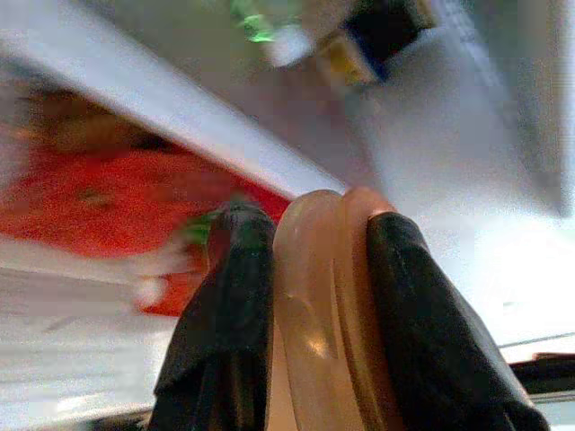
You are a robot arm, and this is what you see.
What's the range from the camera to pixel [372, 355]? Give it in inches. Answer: 2.5 inches
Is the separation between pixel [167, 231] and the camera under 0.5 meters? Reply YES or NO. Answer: YES
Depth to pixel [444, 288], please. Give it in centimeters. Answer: 6.2 centimeters
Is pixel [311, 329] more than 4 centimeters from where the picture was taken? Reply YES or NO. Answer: YES
